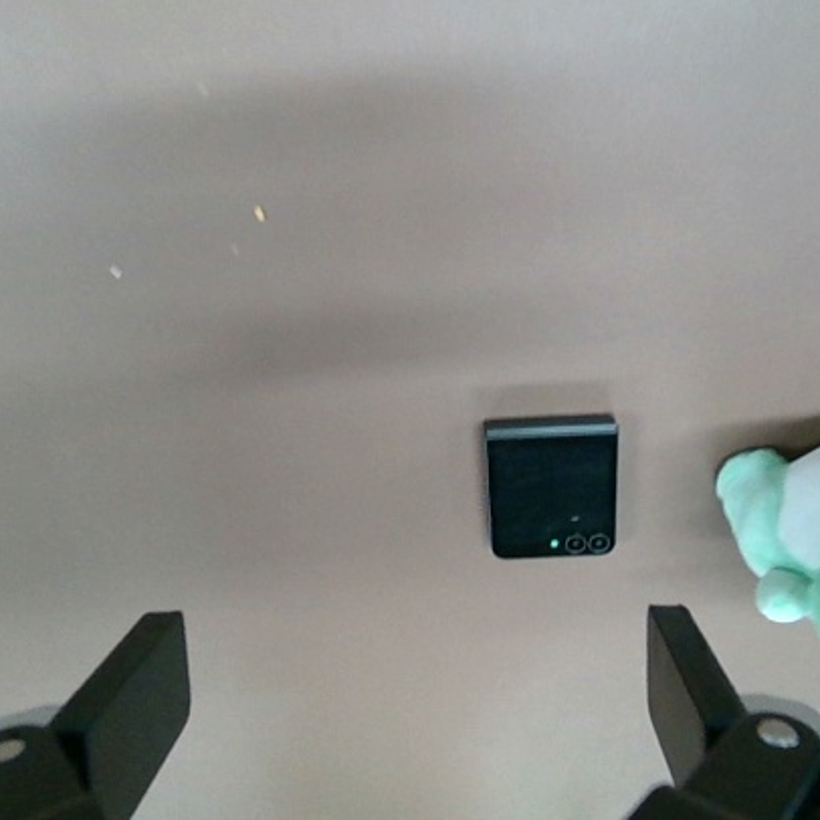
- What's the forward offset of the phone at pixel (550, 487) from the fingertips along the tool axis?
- Roughly 10.1 in.
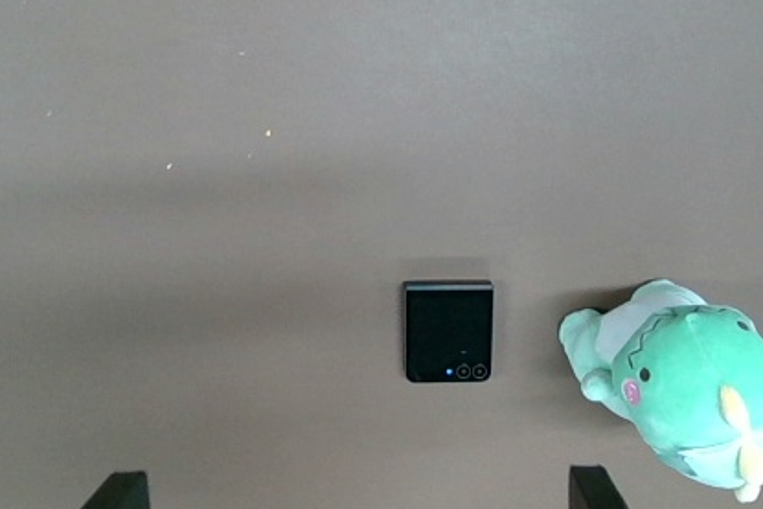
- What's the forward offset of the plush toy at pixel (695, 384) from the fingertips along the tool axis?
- Roughly 9.6 in.
